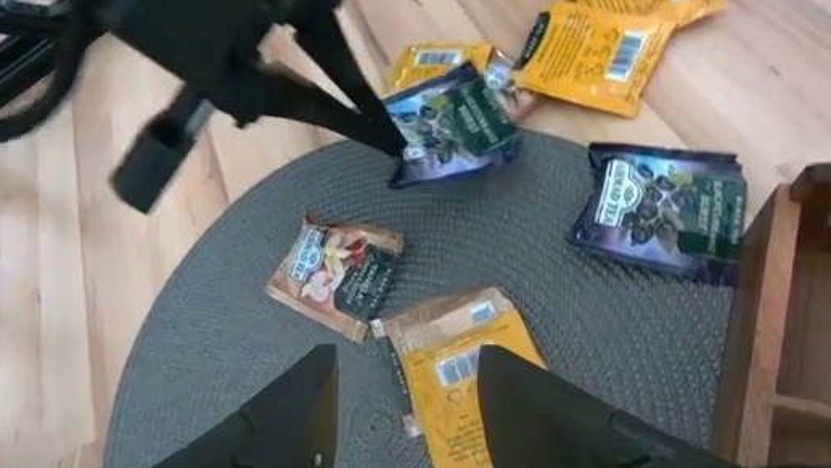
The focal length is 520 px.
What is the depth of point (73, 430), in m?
0.353
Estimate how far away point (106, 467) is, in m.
0.329
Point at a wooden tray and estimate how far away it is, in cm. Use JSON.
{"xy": [798, 410], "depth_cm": 17.0}
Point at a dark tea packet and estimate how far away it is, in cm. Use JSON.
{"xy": [663, 216], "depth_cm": 24.0}
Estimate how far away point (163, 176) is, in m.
0.218
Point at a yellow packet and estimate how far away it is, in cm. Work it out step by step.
Pixel: (595, 49)
Edges: (529, 36), (651, 70)
Size in the image = sqrt((651 - 529)^2 + (70 - 36)^2) = 127 px
Actual size: about 7.2 cm
Distance from the camera = focal length * actual size / size in the image = 520 * 7.2 / 127 = 29.5 cm
